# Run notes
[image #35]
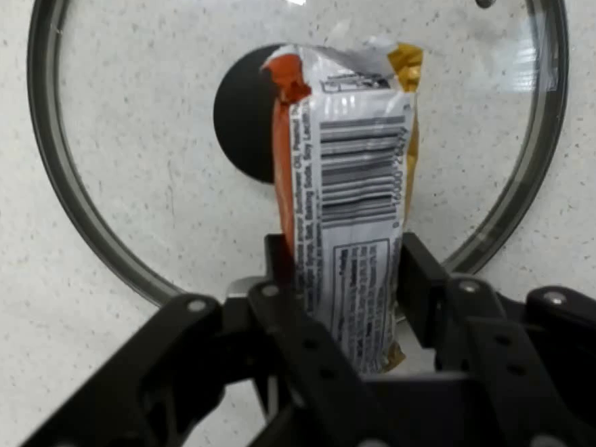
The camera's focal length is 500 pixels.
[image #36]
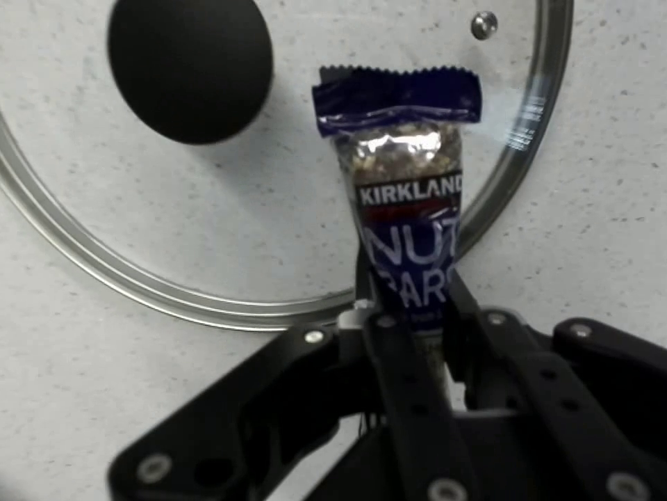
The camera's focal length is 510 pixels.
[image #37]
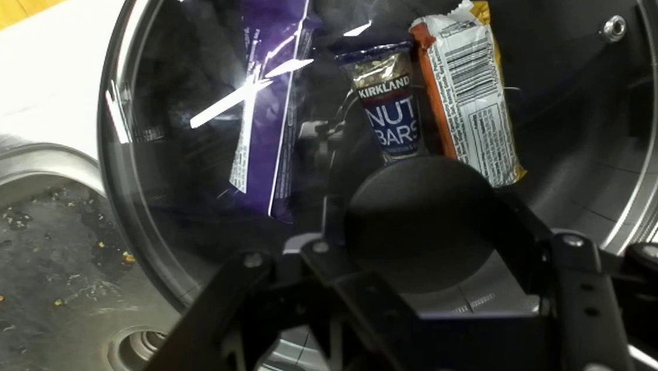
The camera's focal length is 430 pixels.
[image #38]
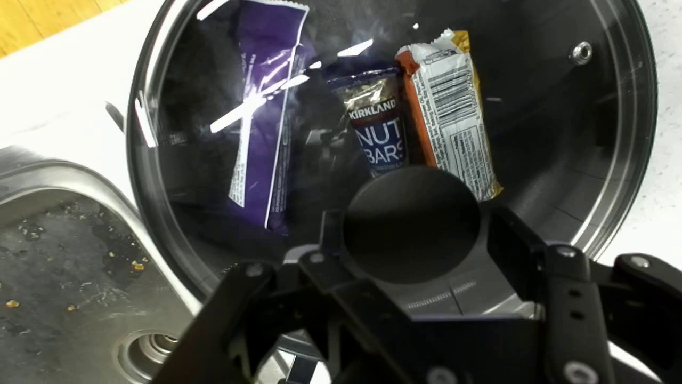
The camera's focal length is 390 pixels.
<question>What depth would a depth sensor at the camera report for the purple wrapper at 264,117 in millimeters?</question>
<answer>approximately 234 mm</answer>
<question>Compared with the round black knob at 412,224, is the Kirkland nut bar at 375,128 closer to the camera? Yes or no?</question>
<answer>no</answer>
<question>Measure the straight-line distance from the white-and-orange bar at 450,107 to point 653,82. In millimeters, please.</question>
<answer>approximately 99 mm</answer>
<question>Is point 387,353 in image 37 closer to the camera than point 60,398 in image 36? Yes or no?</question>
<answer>yes</answer>
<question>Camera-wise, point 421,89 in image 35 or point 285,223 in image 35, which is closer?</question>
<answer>point 285,223 in image 35</answer>
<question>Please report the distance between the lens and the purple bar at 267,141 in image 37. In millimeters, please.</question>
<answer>approximately 251 mm</answer>
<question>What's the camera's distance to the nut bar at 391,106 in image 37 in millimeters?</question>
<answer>approximately 243 mm</answer>
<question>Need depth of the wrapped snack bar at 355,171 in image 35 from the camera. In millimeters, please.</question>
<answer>approximately 143 mm</answer>
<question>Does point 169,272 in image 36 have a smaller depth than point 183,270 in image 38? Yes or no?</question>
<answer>no</answer>
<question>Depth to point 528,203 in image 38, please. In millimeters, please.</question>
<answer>approximately 281 mm</answer>
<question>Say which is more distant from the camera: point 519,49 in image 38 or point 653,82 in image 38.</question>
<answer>point 519,49 in image 38</answer>
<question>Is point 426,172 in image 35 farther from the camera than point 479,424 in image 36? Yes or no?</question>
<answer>yes</answer>
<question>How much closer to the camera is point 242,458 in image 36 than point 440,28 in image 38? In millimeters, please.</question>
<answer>147 mm</answer>
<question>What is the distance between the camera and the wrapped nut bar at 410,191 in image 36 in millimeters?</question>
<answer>approximately 133 mm</answer>
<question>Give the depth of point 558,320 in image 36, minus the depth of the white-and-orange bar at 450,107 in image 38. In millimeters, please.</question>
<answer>46 mm</answer>
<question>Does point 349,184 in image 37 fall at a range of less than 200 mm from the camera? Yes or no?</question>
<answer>no</answer>
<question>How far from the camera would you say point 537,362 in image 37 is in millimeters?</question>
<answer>approximately 84 mm</answer>
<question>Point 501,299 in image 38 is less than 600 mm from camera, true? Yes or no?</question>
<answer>yes</answer>
